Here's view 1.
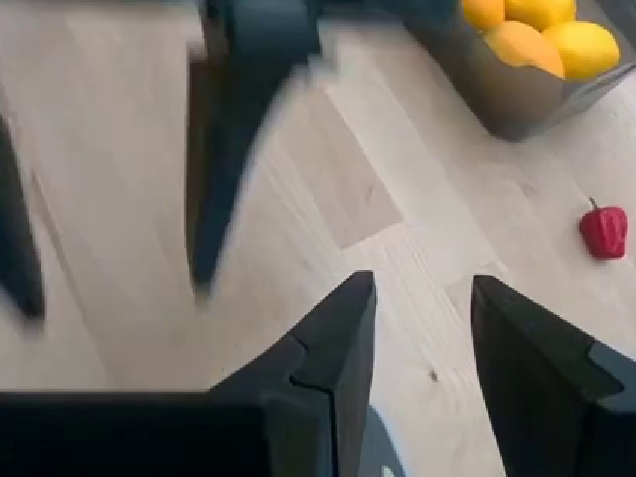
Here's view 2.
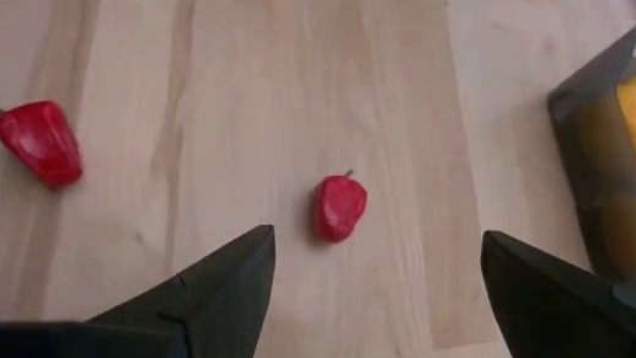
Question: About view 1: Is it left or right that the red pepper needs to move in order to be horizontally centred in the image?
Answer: left

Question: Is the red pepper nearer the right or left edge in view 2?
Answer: left

